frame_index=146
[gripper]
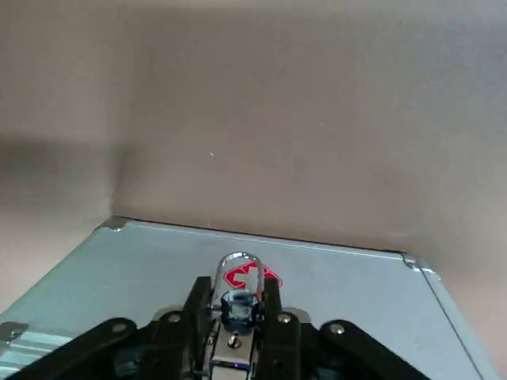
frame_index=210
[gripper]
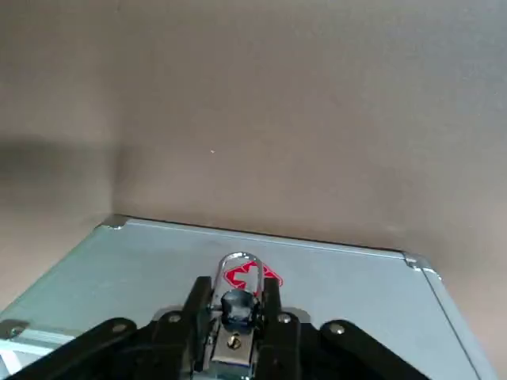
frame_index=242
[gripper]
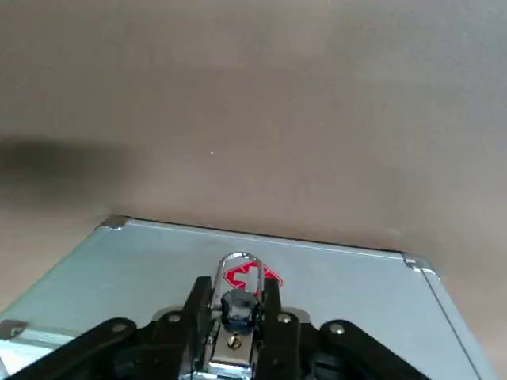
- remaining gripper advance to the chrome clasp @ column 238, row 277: 2.7 cm
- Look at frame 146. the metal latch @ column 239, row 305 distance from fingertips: 2.4 cm
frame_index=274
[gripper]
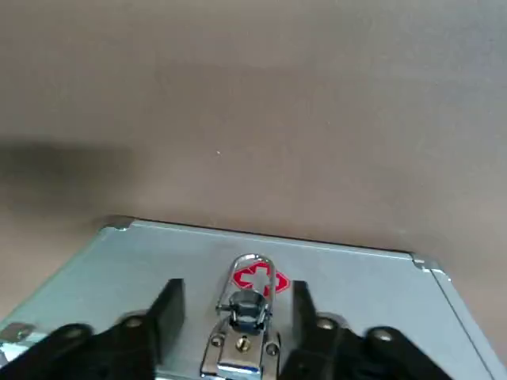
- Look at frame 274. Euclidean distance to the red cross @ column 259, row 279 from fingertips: 2.3 cm
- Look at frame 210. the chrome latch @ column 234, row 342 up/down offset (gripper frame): down by 0.6 cm
